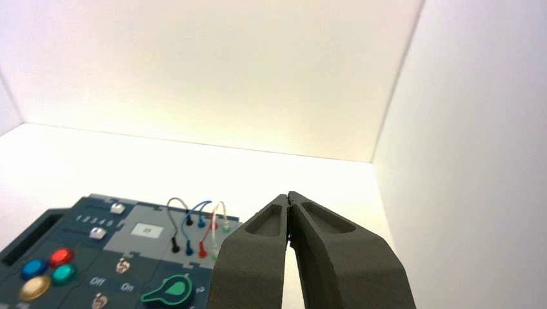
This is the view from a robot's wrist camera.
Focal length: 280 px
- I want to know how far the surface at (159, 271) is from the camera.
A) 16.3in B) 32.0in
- A)
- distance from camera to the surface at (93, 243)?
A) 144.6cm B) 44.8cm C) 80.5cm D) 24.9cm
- B)
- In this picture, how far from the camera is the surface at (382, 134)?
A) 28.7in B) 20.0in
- A)
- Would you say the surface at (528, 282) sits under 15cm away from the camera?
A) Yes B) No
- B)
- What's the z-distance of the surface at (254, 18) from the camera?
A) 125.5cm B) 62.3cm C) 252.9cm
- B)
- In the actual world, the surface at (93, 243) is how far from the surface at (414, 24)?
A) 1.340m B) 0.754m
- B)
